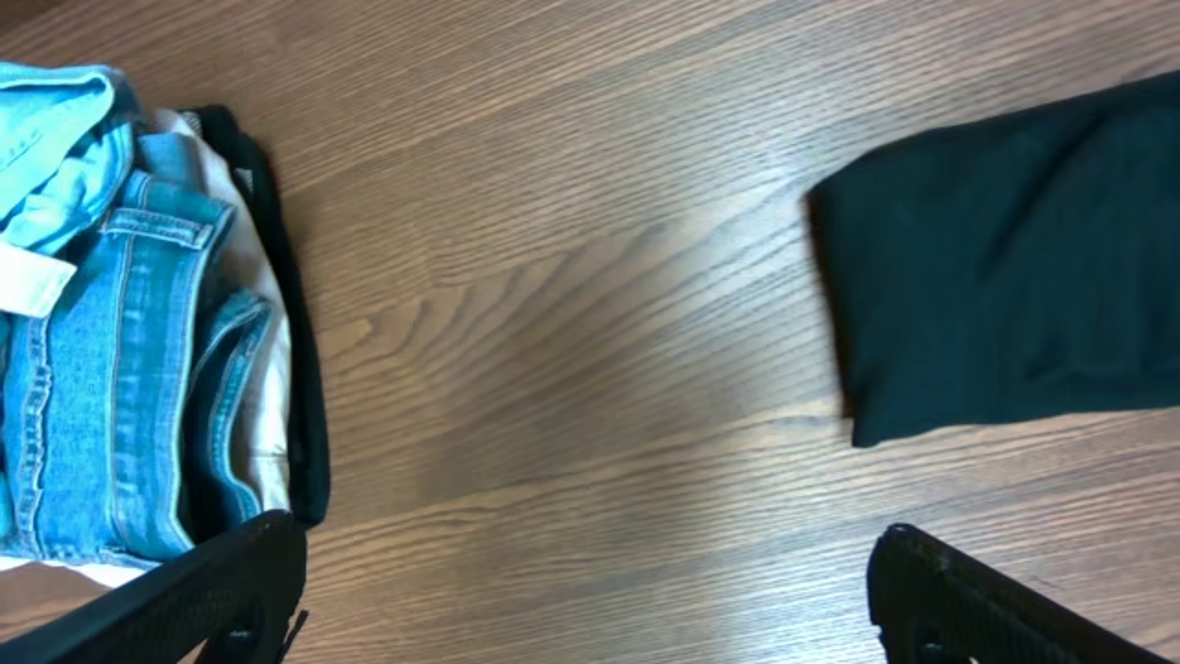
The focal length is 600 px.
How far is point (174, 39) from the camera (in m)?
0.373
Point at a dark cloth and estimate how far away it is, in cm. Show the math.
Position in the image: (998, 224)
Edges: (992, 118), (1031, 418)
Size in the image = √((1031 − 992)² + (418 − 118)²) = 303 px
Real size ≈ 15.8 cm
Distance from the camera = focal length × real size ÷ size in the image = 600 × 15.8 ÷ 303 = 31.3 cm
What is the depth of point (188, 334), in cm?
25.5
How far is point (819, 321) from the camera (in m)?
0.329
